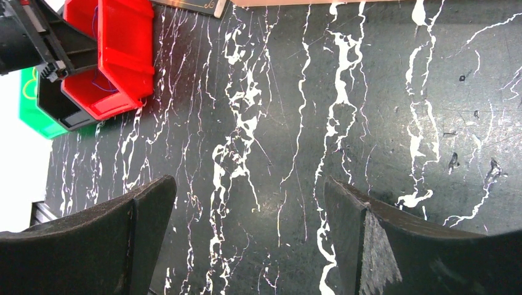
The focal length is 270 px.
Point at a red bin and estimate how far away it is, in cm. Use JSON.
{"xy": [122, 43], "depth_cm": 35.0}
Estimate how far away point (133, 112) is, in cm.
42.3
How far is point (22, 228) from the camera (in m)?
0.66
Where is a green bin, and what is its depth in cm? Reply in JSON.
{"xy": [35, 118], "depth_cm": 54.0}
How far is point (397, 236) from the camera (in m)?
0.07
